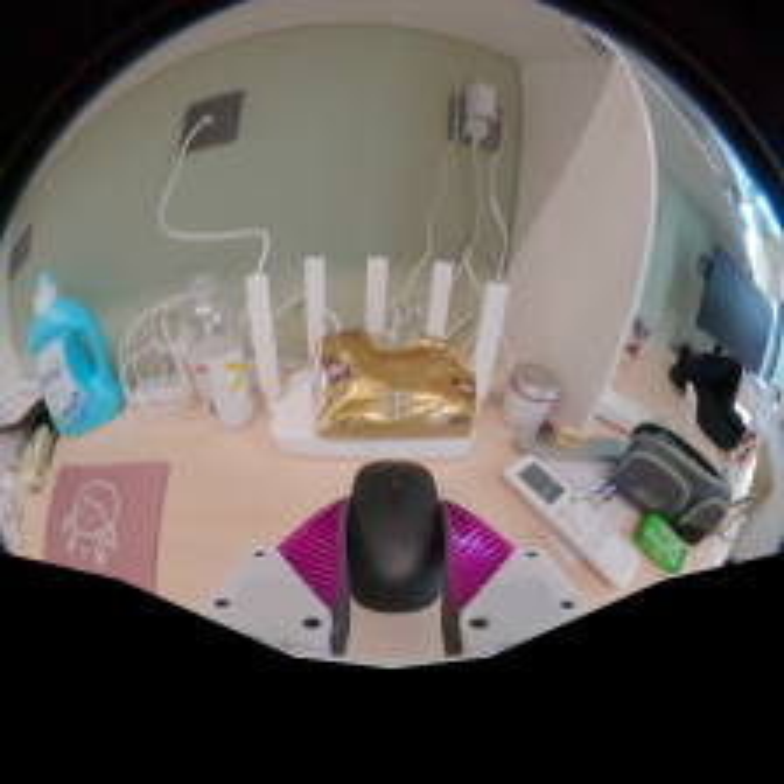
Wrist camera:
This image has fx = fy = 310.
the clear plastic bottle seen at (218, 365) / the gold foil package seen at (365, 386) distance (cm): 16.1
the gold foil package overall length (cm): 15.0
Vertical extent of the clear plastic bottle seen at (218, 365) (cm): 18.1
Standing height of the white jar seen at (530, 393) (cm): 7.2
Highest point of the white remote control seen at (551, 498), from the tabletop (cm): 2.1
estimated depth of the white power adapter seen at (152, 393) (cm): 35.1
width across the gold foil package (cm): 8.8
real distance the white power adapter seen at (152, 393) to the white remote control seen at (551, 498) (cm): 53.6
